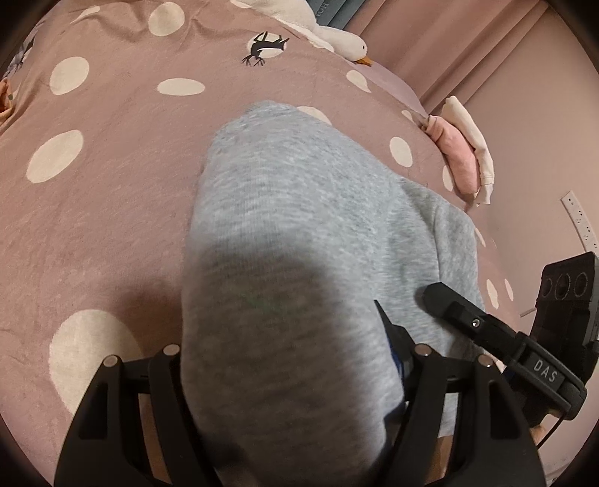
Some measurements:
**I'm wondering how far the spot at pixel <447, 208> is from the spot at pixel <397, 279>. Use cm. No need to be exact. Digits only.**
7

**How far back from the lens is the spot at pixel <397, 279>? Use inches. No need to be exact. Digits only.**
5

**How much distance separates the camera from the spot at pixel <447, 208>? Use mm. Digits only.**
136

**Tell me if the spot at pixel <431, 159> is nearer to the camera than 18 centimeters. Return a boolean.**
false

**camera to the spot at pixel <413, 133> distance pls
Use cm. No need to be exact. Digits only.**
43

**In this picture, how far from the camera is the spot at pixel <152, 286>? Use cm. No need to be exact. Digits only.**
11

